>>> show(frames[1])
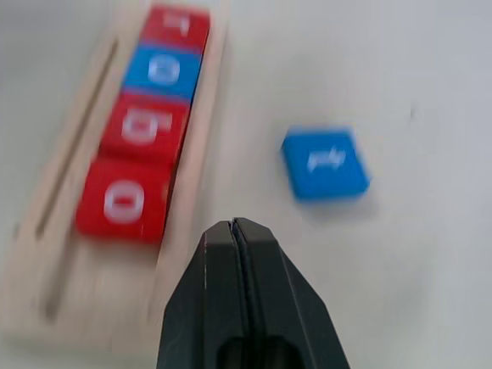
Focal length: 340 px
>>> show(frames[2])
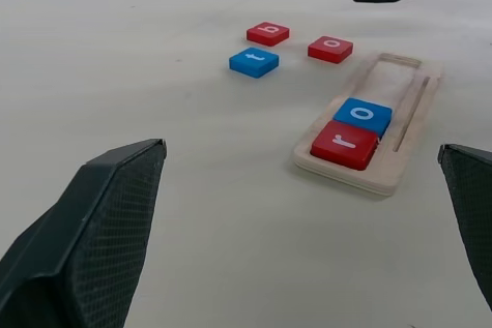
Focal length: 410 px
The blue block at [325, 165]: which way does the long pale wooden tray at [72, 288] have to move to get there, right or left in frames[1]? right
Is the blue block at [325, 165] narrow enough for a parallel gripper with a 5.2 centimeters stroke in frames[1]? yep
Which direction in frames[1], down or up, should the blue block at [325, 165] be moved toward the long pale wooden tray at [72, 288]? down
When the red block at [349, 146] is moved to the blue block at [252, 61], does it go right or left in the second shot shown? left
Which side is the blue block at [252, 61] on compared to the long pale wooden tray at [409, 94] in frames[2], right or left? left
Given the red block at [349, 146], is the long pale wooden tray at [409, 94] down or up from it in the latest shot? up
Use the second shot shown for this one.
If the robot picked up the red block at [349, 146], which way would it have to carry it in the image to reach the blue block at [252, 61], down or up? up
